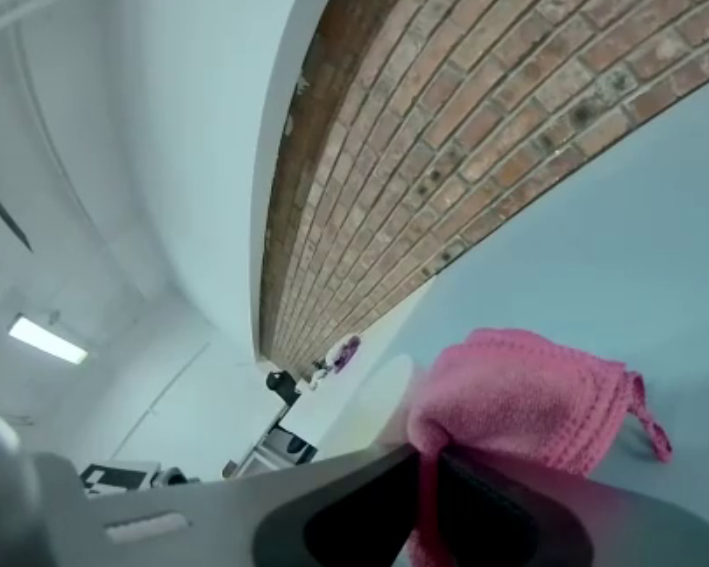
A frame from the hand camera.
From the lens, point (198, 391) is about 3153 millimeters away.
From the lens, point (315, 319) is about 1628 millimeters away.
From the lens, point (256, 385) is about 3264 millimeters away.
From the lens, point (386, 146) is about 641 millimeters away.
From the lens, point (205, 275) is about 2094 millimeters away.
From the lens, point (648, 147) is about 202 millimeters away.
